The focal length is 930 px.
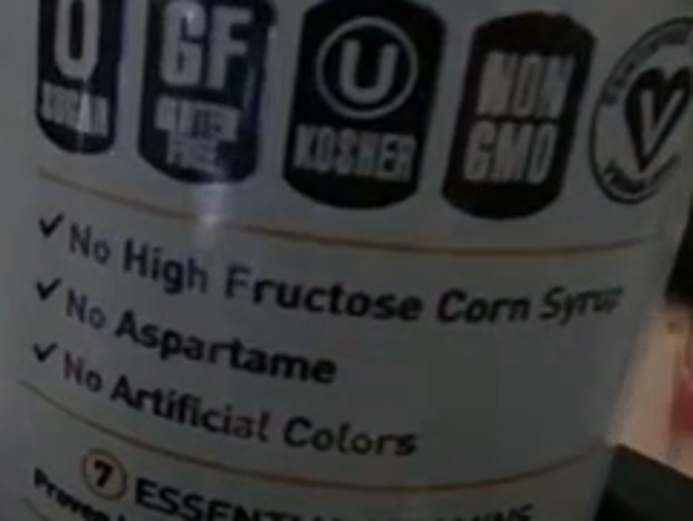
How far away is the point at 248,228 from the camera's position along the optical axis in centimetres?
5.8

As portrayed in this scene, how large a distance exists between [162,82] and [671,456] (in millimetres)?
630

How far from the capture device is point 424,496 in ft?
0.21

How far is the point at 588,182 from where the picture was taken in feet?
0.20

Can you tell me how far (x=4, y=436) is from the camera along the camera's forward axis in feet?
0.23

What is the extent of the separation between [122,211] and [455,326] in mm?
23

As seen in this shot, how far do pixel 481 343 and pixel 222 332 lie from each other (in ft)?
0.06

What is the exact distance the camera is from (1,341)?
0.222ft

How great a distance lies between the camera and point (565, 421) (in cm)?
7.0

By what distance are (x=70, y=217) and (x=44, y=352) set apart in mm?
11

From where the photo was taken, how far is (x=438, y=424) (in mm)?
64

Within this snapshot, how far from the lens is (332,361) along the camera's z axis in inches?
2.40

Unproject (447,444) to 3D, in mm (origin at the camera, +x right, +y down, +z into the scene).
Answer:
(7, 12, 65)

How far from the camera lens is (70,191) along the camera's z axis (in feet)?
0.20

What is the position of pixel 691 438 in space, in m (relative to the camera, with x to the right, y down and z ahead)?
(0.221, 0.117, 0.651)

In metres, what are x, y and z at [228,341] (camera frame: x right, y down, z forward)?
(-0.008, 0.005, 0.060)
